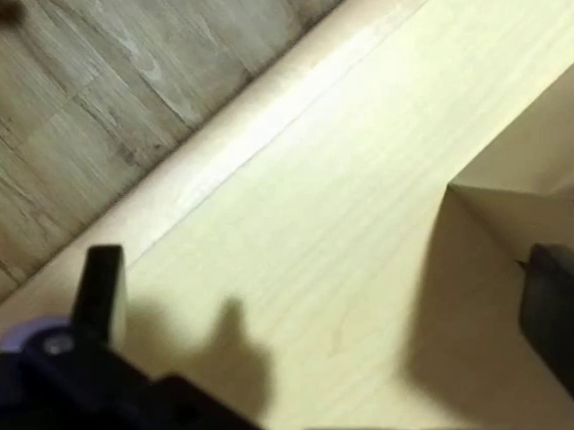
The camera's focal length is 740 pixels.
**Question:** Find the distance between point (192, 92) and the camera.
**Answer:** Estimated at 1120 millimeters.

**Question:** Estimate the distance between the camera and point (378, 428).
**Answer:** About 401 millimeters from the camera.

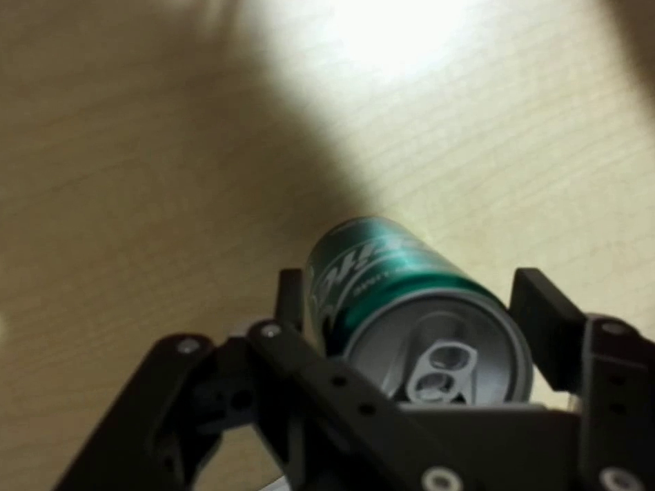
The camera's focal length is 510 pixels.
**Question:** Find the distance between point (143, 61) and the camera.
**Answer:** Estimated at 202 millimeters.

**Question:** Estimate the distance between the camera and point (446, 412).
**Answer:** About 96 millimeters from the camera.

